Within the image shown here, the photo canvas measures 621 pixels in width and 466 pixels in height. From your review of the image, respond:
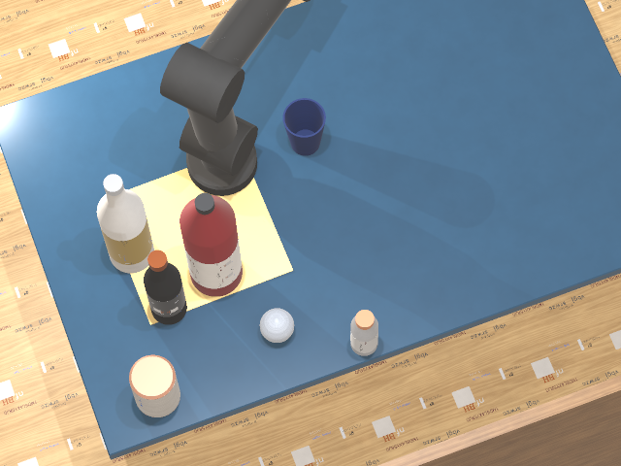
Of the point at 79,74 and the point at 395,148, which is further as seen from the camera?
the point at 79,74

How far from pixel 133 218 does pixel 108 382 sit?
0.297m

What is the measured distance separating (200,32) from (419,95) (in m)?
0.956

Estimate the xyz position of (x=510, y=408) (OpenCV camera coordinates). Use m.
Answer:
(0.396, 0.346, 4.114)

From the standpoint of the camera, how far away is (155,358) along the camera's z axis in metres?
3.309

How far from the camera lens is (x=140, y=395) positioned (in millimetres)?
3291

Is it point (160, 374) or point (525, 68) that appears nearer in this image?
point (160, 374)

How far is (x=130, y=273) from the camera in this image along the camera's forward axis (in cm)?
347.8

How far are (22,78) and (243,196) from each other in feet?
3.392

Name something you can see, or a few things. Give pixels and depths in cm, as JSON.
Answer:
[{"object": "can", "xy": [154, 385], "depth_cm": 329.3}]

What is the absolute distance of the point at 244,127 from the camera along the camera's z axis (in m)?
3.408

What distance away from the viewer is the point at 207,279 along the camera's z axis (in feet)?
11.099

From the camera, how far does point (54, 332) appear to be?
4.187 meters

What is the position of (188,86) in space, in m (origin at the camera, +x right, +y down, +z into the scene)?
(-0.185, -0.222, 3.161)

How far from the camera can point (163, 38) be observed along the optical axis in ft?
14.509

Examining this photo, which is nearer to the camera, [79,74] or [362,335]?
[362,335]

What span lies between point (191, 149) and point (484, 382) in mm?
994

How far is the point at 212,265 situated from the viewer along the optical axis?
3321mm
